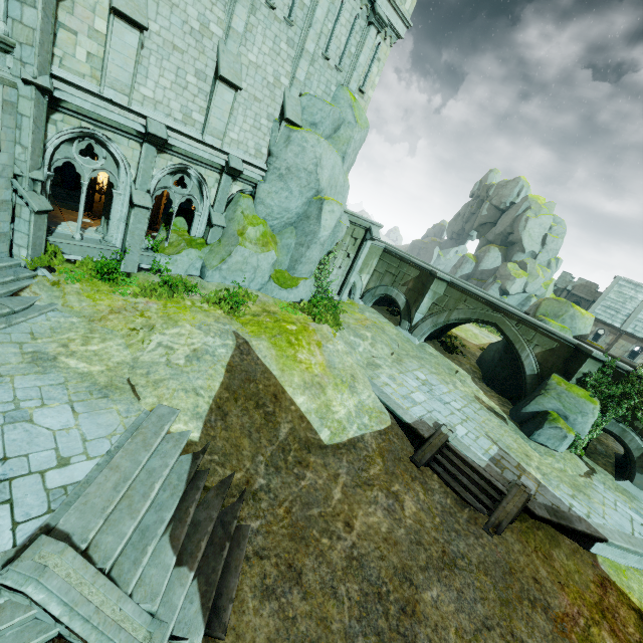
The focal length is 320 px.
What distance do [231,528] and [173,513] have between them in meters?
1.35

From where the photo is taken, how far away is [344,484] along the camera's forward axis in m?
10.0

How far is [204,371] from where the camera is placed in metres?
9.90

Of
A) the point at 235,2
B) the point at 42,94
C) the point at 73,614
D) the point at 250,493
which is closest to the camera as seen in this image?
the point at 73,614

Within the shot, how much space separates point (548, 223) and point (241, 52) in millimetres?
49030

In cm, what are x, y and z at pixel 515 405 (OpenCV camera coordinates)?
(1102, 475, 1822)

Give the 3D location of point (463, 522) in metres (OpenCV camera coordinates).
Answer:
(4.58, 6.49, 10.36)

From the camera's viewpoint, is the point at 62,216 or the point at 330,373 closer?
the point at 330,373

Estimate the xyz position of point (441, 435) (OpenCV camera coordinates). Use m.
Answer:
(4.78, 4.54, 12.79)

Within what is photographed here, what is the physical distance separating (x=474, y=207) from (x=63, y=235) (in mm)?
67685

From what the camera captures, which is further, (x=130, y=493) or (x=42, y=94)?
(x=42, y=94)

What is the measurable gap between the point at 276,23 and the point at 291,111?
2954mm

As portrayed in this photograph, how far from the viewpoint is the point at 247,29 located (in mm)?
12242

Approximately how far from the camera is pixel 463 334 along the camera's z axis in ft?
103

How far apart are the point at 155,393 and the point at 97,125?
9.16 metres

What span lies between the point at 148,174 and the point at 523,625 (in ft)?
59.8

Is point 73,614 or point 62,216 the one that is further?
point 62,216

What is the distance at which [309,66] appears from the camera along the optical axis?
47.5 ft

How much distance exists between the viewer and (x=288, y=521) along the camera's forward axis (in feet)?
26.8

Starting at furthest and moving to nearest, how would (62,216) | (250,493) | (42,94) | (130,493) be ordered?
(62,216), (42,94), (250,493), (130,493)

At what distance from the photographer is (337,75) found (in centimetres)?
1557

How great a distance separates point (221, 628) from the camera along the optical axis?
575cm

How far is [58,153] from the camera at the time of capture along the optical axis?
420 inches
